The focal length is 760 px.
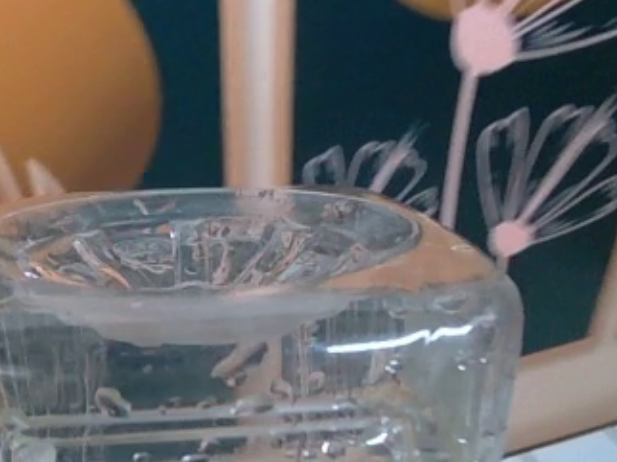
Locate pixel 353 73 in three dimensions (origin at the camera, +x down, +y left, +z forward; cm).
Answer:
(-9.8, -2.6, 49.4)

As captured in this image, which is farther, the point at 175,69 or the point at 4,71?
the point at 175,69

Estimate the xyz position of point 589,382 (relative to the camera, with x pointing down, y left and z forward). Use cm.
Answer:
(14.9, -27.1, 77.1)

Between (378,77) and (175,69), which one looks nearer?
(175,69)

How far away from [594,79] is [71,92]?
1.225 feet

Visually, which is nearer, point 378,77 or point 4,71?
point 4,71

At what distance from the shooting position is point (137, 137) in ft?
1.476

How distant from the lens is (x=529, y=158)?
0.594 m

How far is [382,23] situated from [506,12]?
0.091 metres

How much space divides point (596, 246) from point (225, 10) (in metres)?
0.398

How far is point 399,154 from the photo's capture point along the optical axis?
1.772 feet

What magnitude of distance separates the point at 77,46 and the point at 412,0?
207mm

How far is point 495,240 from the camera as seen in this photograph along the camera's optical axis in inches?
24.46

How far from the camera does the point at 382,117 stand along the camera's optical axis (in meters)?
0.520

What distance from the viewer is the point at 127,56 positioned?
0.425m

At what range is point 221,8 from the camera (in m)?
0.437

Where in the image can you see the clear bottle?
(205,449)

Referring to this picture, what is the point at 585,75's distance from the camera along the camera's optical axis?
0.578 meters
